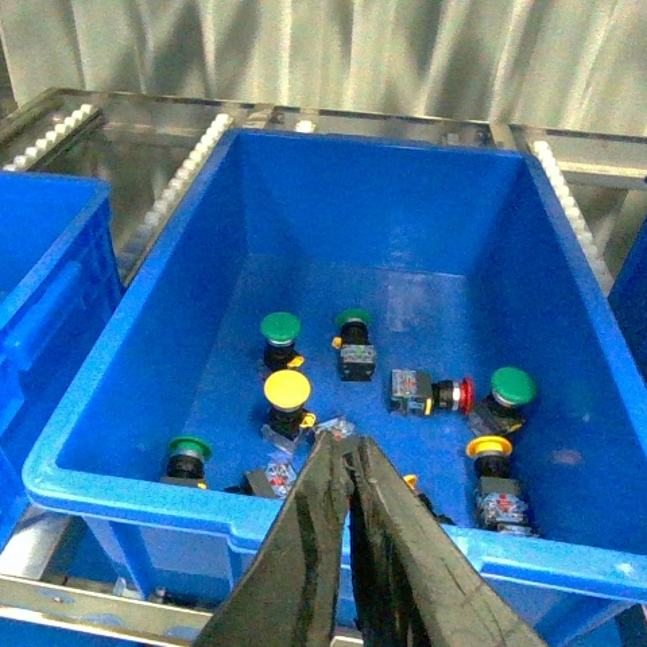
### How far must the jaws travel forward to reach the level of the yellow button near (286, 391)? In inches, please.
Roughly 11.2 in.

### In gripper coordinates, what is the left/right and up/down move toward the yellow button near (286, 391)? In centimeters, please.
Left: 1.6 cm, down: 20.0 cm.

